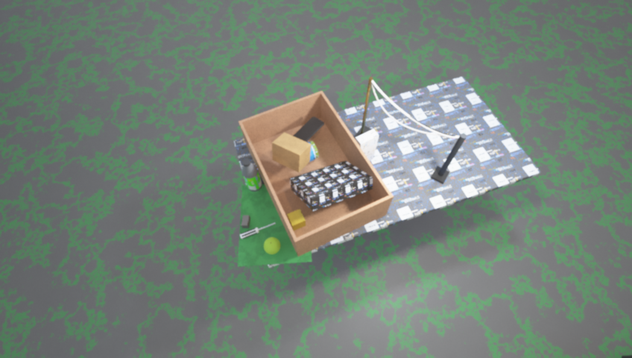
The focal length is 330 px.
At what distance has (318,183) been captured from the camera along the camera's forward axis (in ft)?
4.210

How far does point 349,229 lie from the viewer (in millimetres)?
1298

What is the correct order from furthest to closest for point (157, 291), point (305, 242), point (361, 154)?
1. point (157, 291)
2. point (361, 154)
3. point (305, 242)

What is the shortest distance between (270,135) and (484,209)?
1.399 meters

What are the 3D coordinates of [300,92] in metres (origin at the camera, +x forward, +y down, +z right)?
(2.566, -0.677, -0.119)

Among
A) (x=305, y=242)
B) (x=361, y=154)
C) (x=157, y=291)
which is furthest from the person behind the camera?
(x=157, y=291)

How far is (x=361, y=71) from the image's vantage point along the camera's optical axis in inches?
105.10

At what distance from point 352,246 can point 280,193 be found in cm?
71.3

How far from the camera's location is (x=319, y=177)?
133.2 centimetres

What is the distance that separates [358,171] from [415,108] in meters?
0.557

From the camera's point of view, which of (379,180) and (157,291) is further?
(157,291)

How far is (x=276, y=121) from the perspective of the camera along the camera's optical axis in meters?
1.510

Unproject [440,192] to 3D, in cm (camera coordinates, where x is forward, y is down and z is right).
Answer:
(141.9, 5.6, 53.5)

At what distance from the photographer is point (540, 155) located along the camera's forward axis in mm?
2231

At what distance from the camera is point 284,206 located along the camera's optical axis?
4.571 ft

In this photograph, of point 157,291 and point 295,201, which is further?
point 157,291

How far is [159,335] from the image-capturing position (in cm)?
171.6

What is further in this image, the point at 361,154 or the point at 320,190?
the point at 361,154

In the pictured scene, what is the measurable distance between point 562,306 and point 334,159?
146.6cm

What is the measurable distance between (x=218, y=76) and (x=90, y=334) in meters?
1.938

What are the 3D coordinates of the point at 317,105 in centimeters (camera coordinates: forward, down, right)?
(154.5, -34.4, 0.5)

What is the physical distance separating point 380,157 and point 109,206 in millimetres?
1740

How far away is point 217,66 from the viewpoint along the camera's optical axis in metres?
2.728
